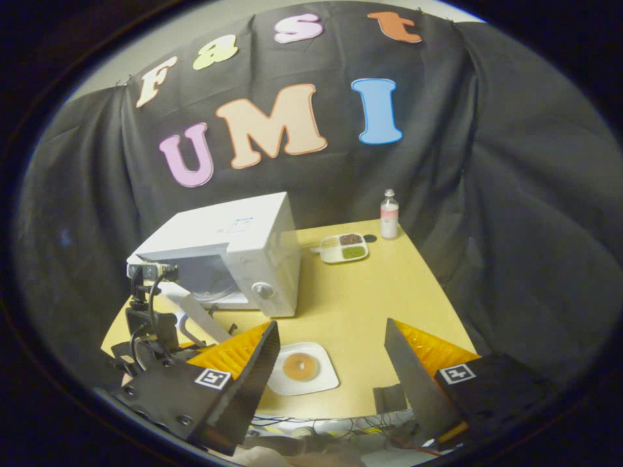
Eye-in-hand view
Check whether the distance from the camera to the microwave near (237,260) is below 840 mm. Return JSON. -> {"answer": true}
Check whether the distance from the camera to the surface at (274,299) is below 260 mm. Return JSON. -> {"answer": false}
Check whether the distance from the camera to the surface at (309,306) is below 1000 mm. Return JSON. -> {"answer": true}
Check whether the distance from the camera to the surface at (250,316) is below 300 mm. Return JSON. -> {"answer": false}
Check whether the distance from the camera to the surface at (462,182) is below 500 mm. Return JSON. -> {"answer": false}
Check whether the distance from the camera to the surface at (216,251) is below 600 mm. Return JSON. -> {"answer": true}
